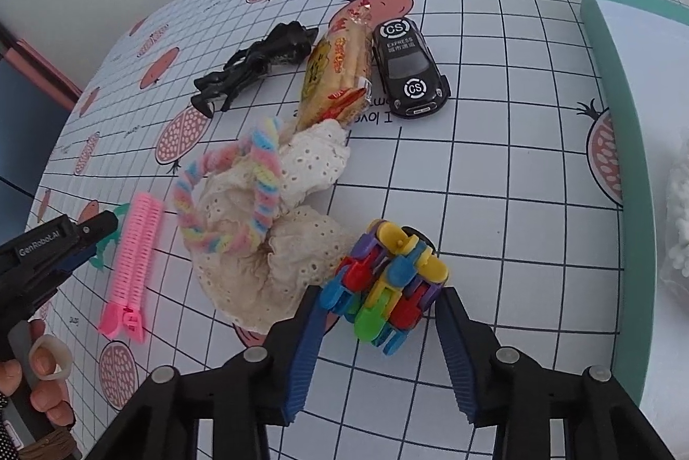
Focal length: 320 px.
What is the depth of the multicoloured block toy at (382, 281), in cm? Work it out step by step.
Actual size ≈ 3.4 cm
Edge pixels: (348, 255), (423, 311)
Apparent size = sqrt((423 - 348)^2 + (311 - 255)^2) = 94 px
Distance = focal length * actual size / apparent size = 320 * 3.4 / 94 = 11.6 cm
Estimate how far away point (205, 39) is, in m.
0.295
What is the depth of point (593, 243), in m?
0.122
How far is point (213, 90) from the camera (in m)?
0.208
